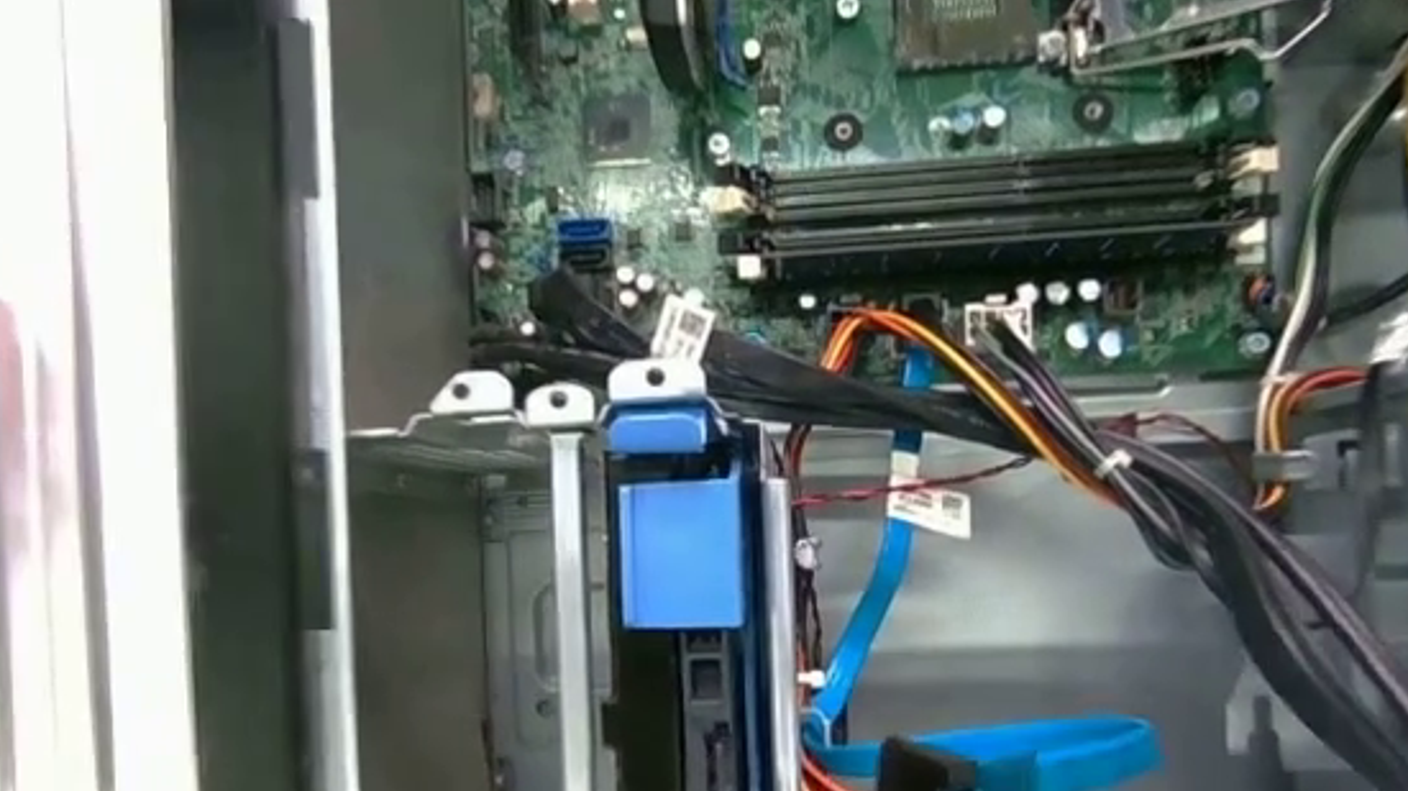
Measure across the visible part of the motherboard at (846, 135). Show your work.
Actual size ≈ 24.2 cm
Edge pixels: (472, 135), (1265, 135)
Size in the image = 1265 − 472 = 793 px
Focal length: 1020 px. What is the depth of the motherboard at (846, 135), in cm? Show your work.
Depth = focal length × actual size / size in the image = 1020 × 24.2 / 793 = 31.1 cm
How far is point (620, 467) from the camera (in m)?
0.183
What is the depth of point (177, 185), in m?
0.176
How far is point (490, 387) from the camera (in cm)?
18.5
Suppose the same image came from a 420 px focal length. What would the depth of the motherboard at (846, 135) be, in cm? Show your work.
Depth = focal length × actual size / size in the image = 420 × 24.2 / 793 = 12.8 cm
